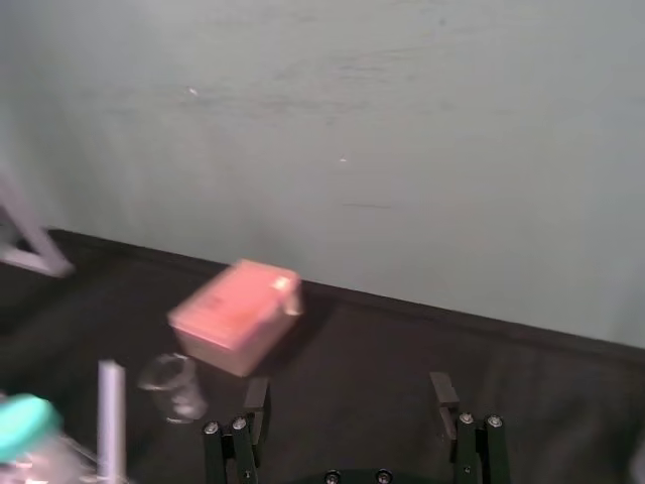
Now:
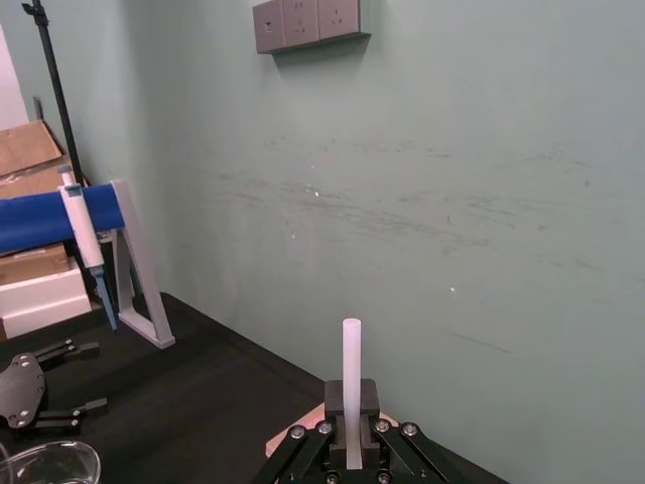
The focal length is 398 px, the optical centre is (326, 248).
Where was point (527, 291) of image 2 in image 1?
[408, 145]
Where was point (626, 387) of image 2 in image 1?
[497, 212]
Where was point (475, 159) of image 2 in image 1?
[338, 17]
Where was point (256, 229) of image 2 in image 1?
[141, 145]
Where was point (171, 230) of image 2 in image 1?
[49, 170]
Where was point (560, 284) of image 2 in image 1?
[434, 130]
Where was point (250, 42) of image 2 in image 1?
out of view
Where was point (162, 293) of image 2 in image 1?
[52, 230]
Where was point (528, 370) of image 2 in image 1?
[421, 219]
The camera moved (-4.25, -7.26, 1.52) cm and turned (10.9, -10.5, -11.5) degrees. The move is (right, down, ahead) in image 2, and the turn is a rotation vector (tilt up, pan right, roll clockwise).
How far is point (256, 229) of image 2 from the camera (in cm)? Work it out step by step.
In image 1: (141, 145)
Lens distortion: small
Without the rotation = (141, 145) rotated by (-10.9, 10.5, 11.5) degrees = (242, 202)
Parallax in y = 202 - 229 = -27 px
Pixels from centre = 202 - 248 = -46 px
Depth = (focal length * move down - pixels from centre * move ahead) / parallax = (398 * (-7.26) - (-46) * 1.52) / (-27) = (-2889.48 - (-69.92)) / (-27) = -2819.56 / (-27) = 104.4 cm
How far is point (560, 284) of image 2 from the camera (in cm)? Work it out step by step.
In image 1: (434, 130)
Lens distortion: small
Without the rotation = (434, 130) rotated by (-10.9, 10.5, 11.5) degrees = (527, 235)
Parallax in y = 235 - 284 = -49 px
Pixels from centre = 235 - 248 = -13 px
Depth = (focal length * move down - pixels from centre * move ahead) / parallax = (398 * (-7.26) - (-13) * 1.52) / (-49) = (-2889.48 - (-19.76)) / (-49) = -2869.72 / (-49) = 58.6 cm
